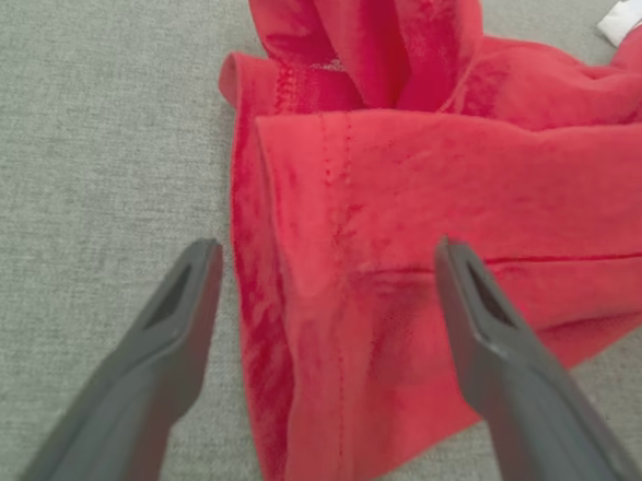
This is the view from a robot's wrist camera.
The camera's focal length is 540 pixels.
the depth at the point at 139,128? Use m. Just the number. 0.170
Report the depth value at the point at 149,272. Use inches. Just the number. 5.6
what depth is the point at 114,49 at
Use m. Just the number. 0.192
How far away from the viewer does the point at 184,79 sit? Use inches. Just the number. 7.4
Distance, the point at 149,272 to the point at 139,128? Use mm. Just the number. 54
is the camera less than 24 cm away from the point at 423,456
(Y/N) Y
